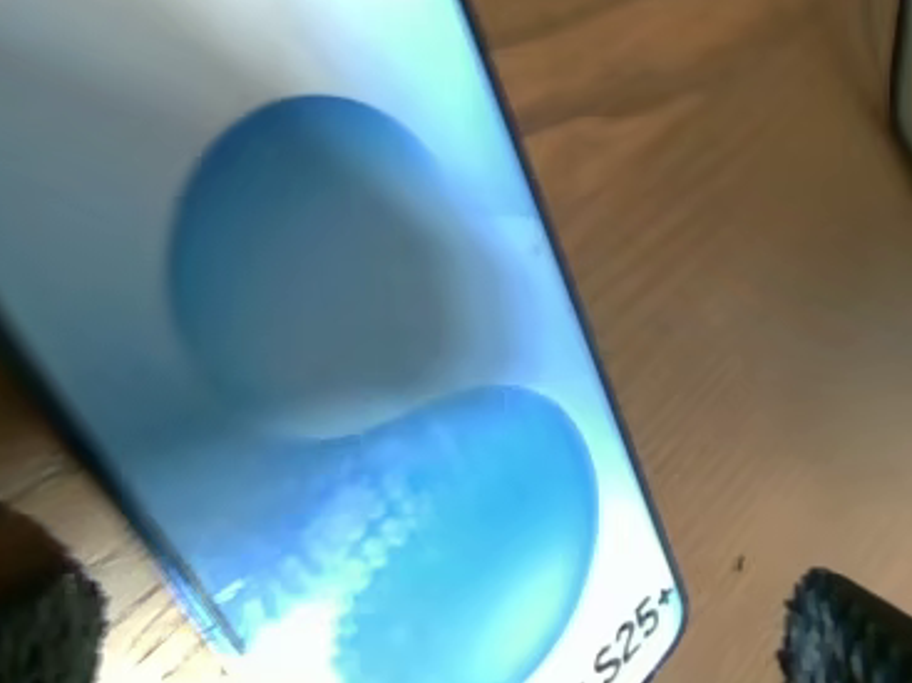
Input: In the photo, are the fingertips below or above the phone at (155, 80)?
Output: below
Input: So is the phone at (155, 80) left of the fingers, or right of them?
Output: left
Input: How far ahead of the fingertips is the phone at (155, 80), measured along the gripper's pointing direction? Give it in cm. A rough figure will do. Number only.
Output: 2
